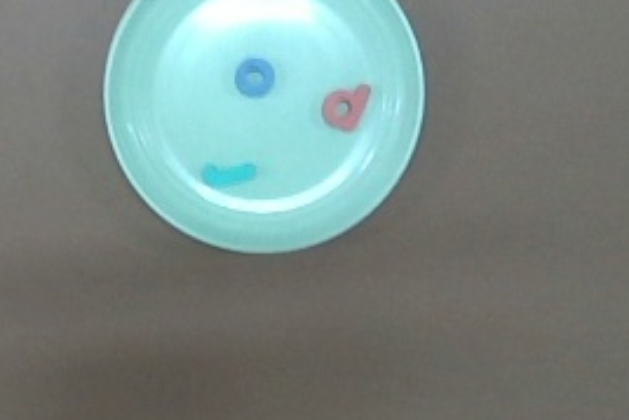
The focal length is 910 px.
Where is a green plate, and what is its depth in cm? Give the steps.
Pixel: (264, 69)
Edges: (104, 92), (423, 92)
Apparent span = 423 − 104 = 319 px
Real span ≈ 19.7 cm
Distance from the camera = focal length × real span ÷ apparent span = 910 × 19.7 ÷ 319 = 56.2 cm
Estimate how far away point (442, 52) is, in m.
0.582
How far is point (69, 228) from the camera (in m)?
0.597
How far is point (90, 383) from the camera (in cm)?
60.7
